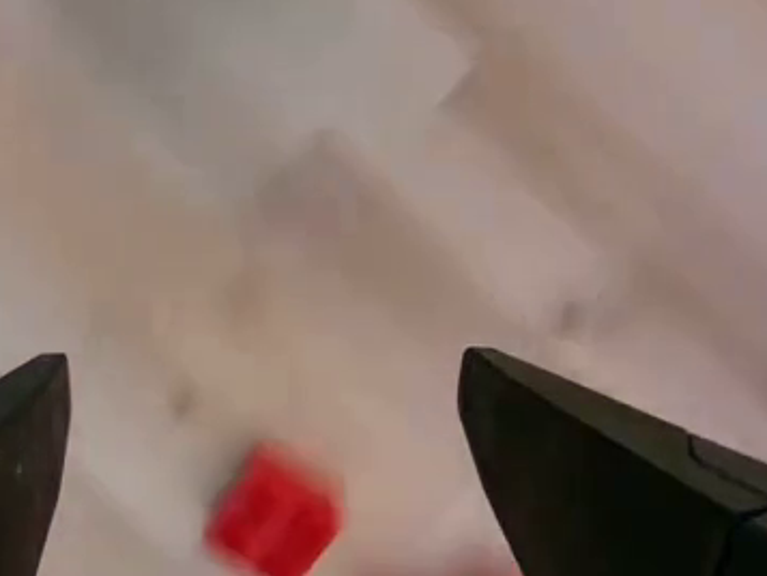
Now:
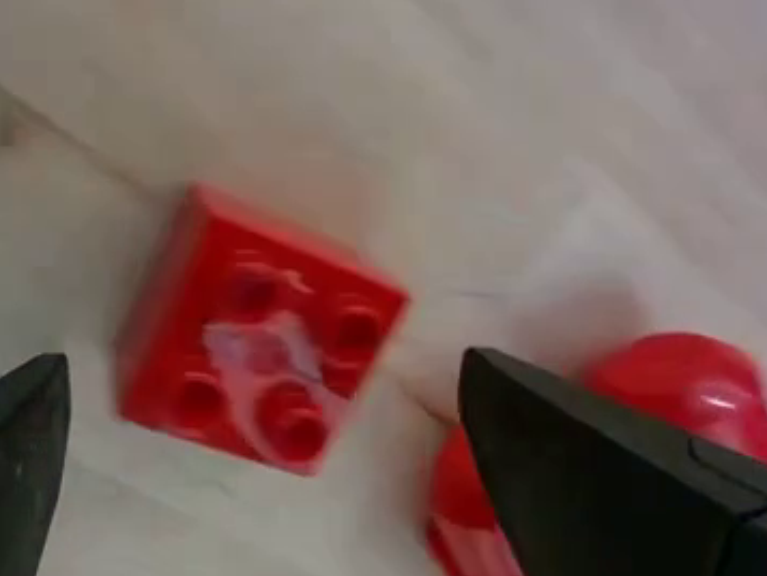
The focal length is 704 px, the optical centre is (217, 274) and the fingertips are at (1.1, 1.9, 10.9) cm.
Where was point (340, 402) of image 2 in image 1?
[306, 564]
